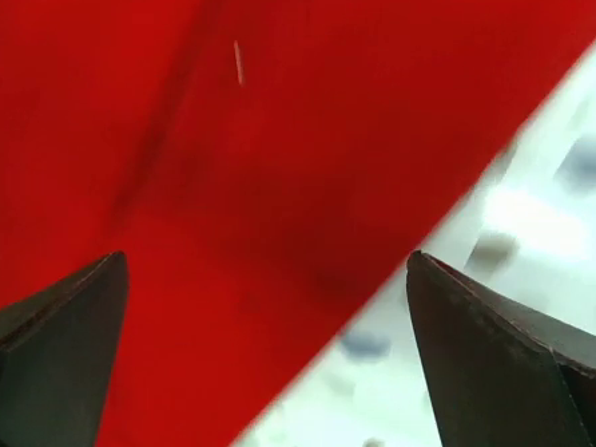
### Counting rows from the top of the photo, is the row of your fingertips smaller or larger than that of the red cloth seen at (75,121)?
Larger

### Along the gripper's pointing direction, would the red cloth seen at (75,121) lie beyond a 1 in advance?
Yes

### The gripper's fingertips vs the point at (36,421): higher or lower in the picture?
Higher

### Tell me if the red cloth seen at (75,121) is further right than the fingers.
No

